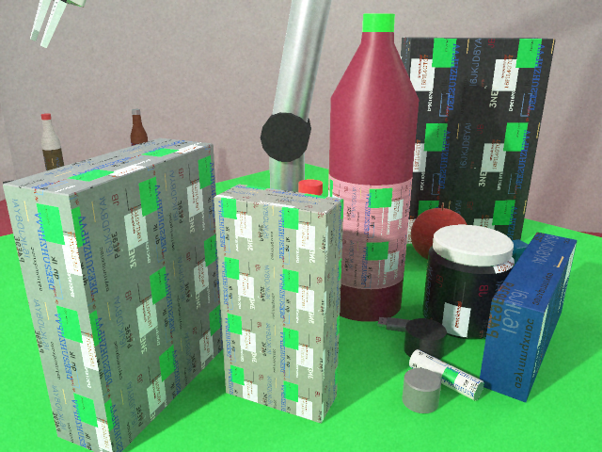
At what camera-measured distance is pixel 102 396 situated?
357mm

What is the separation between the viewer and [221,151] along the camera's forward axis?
327.9cm

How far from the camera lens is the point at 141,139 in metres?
1.840

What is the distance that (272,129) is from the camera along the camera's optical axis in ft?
2.284

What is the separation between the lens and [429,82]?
2.202 ft

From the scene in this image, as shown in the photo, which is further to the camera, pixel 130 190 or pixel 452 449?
pixel 452 449

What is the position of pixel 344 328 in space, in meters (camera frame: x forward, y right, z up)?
(0.545, 0.047, -0.109)

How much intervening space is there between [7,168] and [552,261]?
3851 millimetres

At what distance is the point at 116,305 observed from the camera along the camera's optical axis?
0.355m

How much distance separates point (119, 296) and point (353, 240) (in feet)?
0.820

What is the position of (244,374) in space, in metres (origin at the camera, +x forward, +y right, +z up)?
(0.430, -0.048, -0.125)

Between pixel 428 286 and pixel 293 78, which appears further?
pixel 293 78

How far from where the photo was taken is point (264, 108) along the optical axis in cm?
312.7

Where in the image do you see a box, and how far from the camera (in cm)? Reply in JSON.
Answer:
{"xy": [280, 297], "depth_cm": 38.7}

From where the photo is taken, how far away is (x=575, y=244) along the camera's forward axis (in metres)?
0.532

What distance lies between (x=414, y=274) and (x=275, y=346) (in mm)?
309

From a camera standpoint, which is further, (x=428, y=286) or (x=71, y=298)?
(x=428, y=286)

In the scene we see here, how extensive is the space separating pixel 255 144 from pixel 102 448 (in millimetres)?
2924
